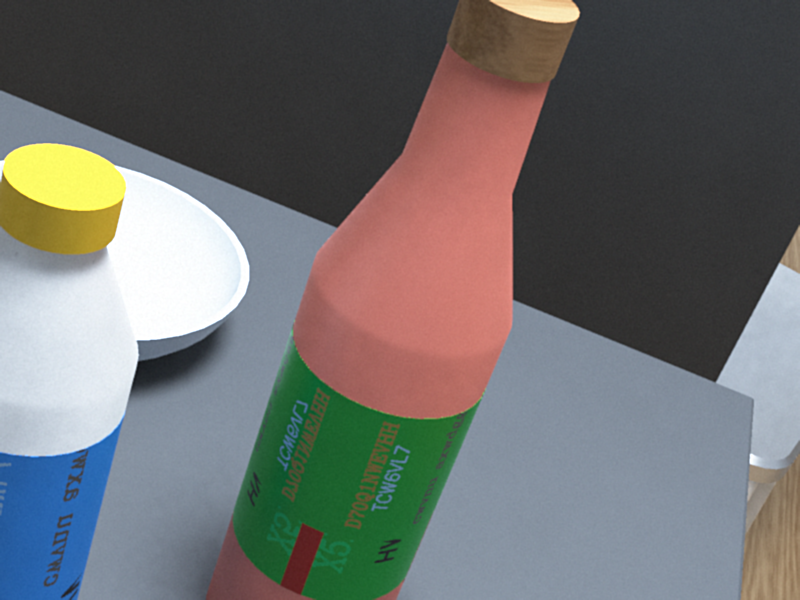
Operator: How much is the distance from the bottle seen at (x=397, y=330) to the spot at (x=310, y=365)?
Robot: The direct distance between the bottle seen at (x=397, y=330) and the spot at (x=310, y=365) works out to 3.3 cm.
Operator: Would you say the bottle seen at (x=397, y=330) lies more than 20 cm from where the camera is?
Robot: yes
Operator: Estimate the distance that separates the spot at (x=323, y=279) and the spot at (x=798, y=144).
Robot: Measured in 3D, the distance from the spot at (x=323, y=279) to the spot at (x=798, y=144) is 47.6 cm.
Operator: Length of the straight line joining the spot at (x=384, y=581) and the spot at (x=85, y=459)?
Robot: The distance separating the spot at (x=384, y=581) and the spot at (x=85, y=459) is roughly 11.1 cm.
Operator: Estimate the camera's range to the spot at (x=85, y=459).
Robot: From where the picture was taken, the spot at (x=85, y=459) is about 37.4 cm away.
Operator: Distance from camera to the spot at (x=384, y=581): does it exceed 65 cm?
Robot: no
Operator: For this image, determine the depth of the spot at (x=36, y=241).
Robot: The image puts the spot at (x=36, y=241) at a depth of 34.2 cm.
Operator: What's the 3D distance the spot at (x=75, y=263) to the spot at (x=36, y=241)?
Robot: The actual distance between the spot at (x=75, y=263) and the spot at (x=36, y=241) is close to 1.2 cm.
